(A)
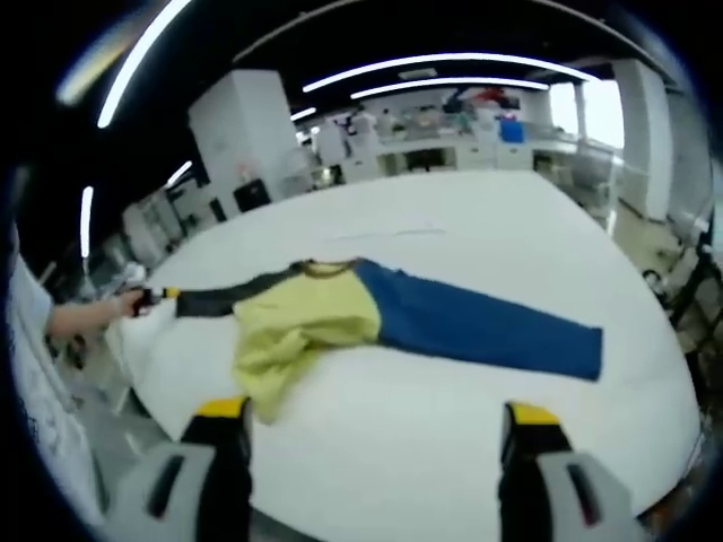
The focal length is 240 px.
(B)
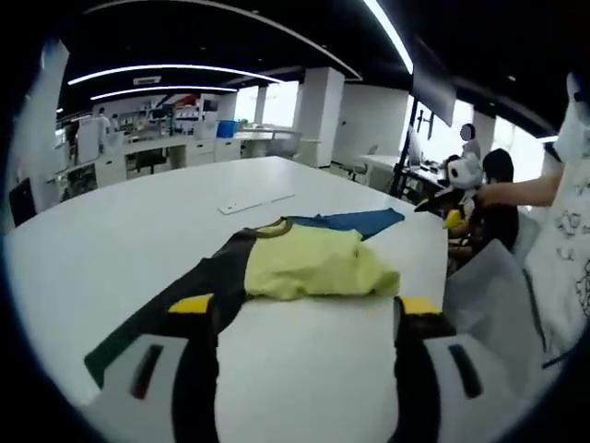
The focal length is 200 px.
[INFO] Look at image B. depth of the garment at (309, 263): 326 mm
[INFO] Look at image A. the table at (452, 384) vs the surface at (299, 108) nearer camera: the table at (452, 384)
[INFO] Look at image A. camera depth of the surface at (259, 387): 237 mm
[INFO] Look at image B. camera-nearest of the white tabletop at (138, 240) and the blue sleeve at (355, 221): the white tabletop
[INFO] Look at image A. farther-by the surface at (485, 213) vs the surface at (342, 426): 302 mm
